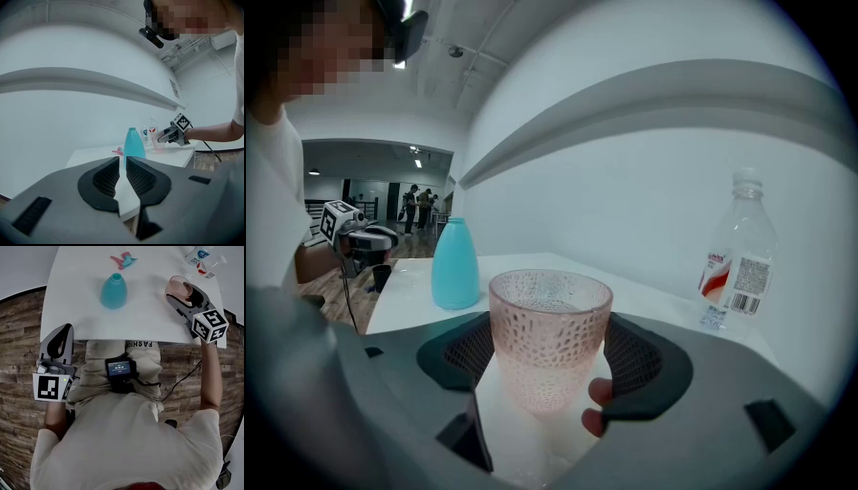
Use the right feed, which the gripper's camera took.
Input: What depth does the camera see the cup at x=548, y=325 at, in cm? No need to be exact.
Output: 6 cm
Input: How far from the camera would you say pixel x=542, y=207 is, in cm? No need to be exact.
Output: 82 cm
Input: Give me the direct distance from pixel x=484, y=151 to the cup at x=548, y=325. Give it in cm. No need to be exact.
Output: 169 cm
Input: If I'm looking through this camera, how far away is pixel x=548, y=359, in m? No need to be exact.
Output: 0.06 m
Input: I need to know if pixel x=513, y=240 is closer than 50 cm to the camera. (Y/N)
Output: N
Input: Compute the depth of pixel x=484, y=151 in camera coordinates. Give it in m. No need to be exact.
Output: 1.26 m
